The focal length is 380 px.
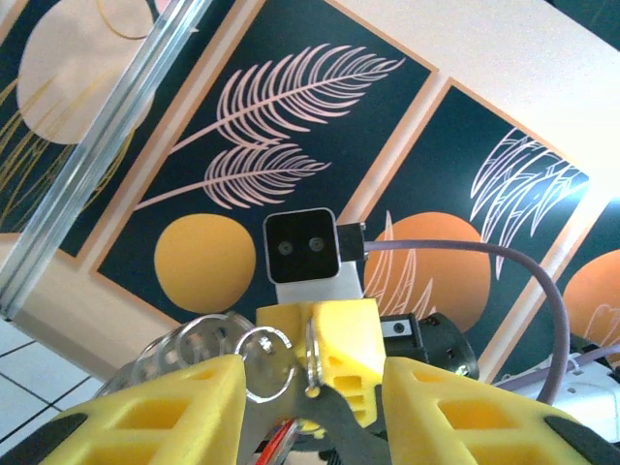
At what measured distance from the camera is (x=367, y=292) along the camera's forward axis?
0.676m

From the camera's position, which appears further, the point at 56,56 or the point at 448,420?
the point at 56,56

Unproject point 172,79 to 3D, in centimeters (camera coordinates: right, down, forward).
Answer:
(-23.3, -26.7, 65.6)

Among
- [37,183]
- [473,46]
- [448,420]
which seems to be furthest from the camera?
[473,46]

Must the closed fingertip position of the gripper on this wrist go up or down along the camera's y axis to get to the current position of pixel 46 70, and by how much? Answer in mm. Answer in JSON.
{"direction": "up", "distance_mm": 243}

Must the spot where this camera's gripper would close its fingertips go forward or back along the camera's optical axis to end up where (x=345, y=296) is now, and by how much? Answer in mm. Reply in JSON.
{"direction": "forward", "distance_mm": 133}

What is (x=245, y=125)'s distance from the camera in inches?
26.07

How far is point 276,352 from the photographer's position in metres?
0.130

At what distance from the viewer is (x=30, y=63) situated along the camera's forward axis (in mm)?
455

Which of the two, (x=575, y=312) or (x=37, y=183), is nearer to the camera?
(x=37, y=183)

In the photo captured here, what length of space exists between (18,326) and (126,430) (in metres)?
0.684

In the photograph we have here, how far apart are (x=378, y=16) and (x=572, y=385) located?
2.015 feet

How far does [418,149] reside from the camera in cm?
66.7

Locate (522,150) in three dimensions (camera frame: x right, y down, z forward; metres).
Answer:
(0.377, -0.148, 0.669)

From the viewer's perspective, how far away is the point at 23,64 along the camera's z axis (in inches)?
17.65

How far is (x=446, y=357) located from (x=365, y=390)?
0.143 metres

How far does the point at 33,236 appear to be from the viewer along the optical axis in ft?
2.075

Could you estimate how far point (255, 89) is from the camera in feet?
2.164

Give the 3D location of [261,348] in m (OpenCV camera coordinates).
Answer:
(-0.016, 0.038, 0.129)

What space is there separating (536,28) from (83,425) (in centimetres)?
83.4

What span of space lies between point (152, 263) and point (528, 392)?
584mm

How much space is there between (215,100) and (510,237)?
22.45 inches

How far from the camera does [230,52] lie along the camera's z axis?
0.656 m

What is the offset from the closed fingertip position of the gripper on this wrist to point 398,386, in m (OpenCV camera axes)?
(0.017, -0.003, -0.015)

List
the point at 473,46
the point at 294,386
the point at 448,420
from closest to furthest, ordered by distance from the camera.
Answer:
the point at 448,420 → the point at 294,386 → the point at 473,46

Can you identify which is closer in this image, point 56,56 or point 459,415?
point 459,415

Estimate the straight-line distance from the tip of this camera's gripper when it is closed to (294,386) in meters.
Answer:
0.039
